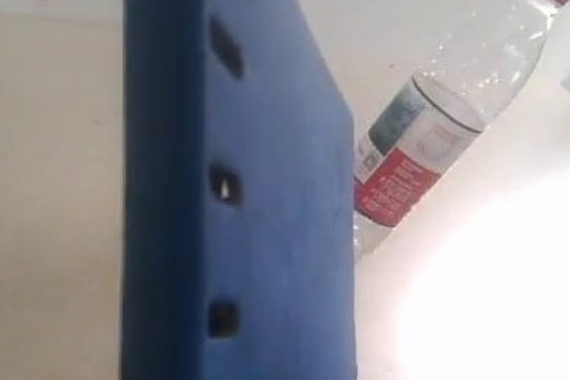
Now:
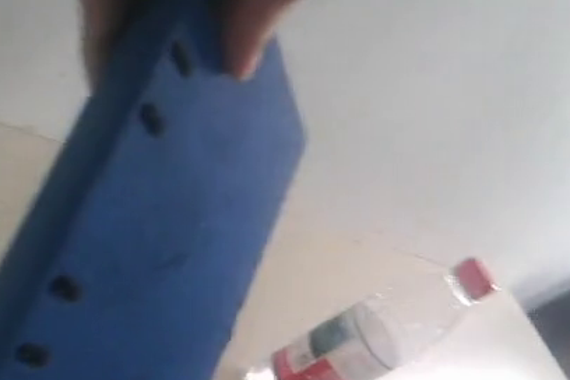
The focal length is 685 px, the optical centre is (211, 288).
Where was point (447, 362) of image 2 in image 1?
[523, 161]
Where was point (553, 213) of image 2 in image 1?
out of view
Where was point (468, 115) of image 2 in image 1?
out of view
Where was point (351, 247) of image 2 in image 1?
[380, 69]
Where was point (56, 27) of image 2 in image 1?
out of view
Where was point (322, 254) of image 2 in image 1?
[351, 81]
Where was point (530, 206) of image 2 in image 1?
out of view
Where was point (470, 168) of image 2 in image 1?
out of view
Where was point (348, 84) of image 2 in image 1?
out of view
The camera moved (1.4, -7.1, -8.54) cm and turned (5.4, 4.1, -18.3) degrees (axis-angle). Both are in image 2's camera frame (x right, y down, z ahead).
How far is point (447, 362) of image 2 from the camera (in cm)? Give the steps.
In image 1: (523, 161)
Lens distortion: small
Corrected for the turn = (523, 161) rotated by (-5.4, -4.1, 18.3) degrees = (478, 321)
Parallax in y = 321 − 362 = -41 px
Pixels from centre = 321 − 288 = 33 px
Depth = (focal length × move down − pixels from centre × move ahead) / parallax = (685 × (-7.1) − 33 × (-8.54)) / (-41) = (-4863.5 − (-281.82)) / (-41) = -4581.68 / (-41) = 111.7 cm
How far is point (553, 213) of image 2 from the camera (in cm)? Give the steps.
In image 1: out of view, so can't triangulate
Depth by eye ≈ 132.1 cm
